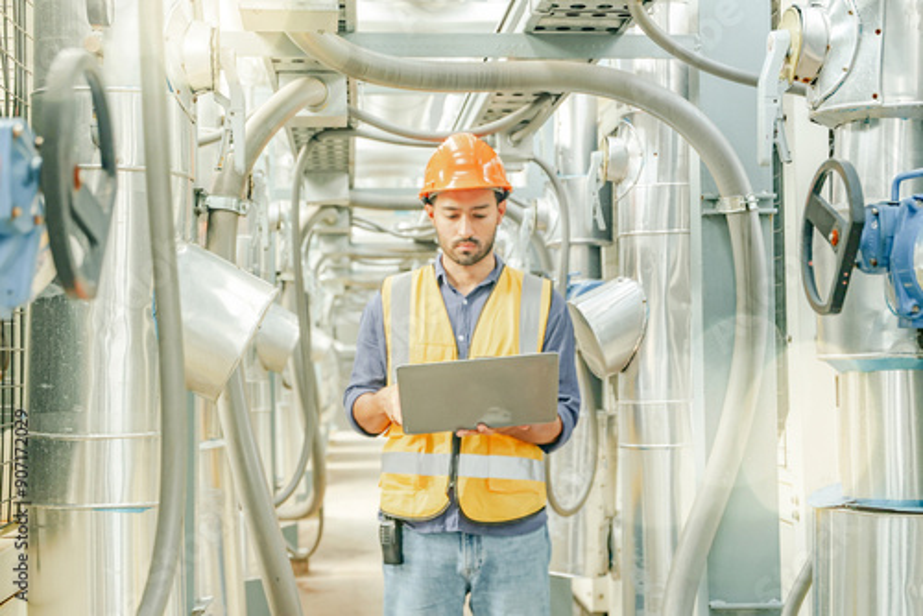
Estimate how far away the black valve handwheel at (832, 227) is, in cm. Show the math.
Endpoints: (848, 161), (816, 313)
Actual size: about 29.2 cm
Size in the image = sqrt((848 - 816)^2 + (313 - 161)^2) = 155 px
Focal length: about 1040 px
Distance from the camera = focal length * actual size / size in the image = 1040 * 29.2 / 155 = 195.9 cm
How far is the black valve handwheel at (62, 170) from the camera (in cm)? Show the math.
Endpoints: (68, 47), (90, 300)
Actual size: about 28.0 cm
Size in the image = sqrt((90 - 68)^2 + (300 - 47)^2) = 254 px
Distance from the camera = focal length * actual size / size in the image = 1040 * 28.0 / 254 = 114.6 cm
